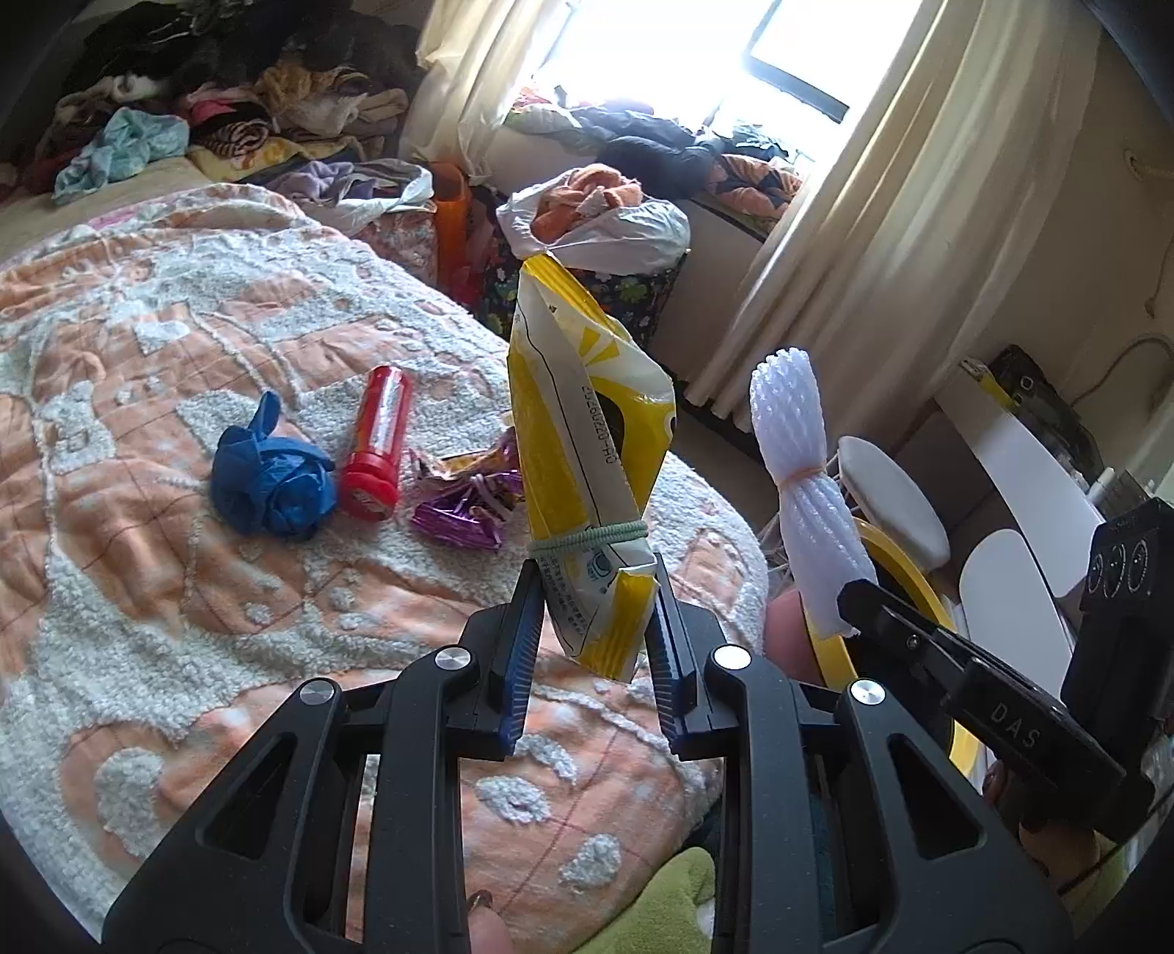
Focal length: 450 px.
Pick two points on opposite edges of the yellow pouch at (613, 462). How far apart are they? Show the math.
Physical size ≈ 4.0 cm
Edges: (522, 474), (664, 457)
Size in the image = sqrt((664 - 522)^2 + (474 - 457)^2) = 143 px
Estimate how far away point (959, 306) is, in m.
0.89
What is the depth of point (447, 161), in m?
1.30
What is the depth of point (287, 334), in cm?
26.7
